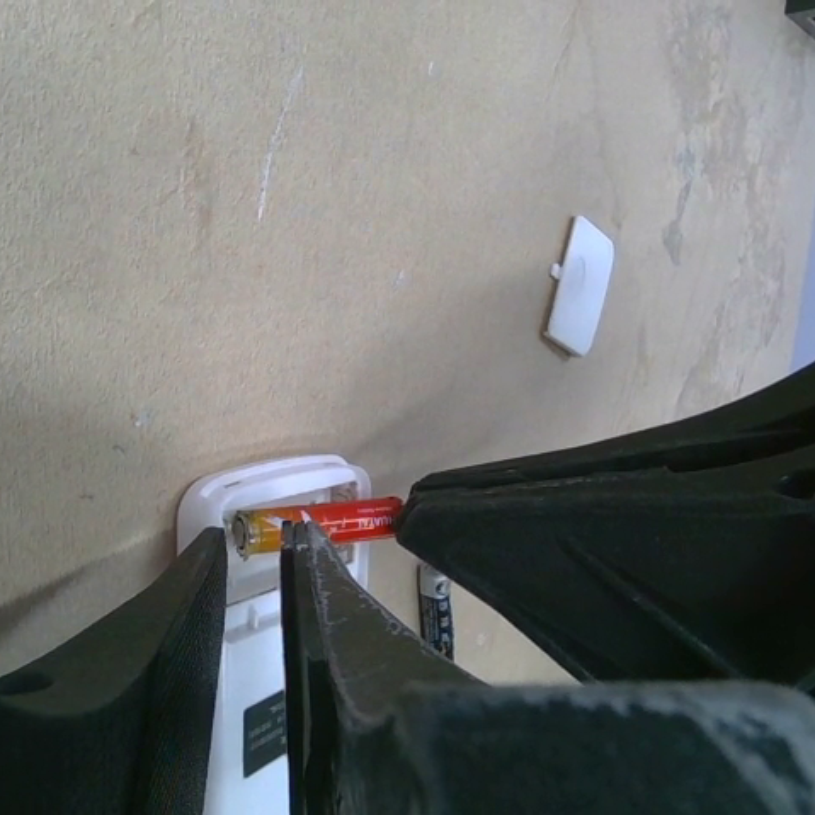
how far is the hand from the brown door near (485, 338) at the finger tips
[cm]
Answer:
Not in frame.
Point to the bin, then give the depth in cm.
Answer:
Can't see any bin.
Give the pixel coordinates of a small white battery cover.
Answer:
(579, 286)
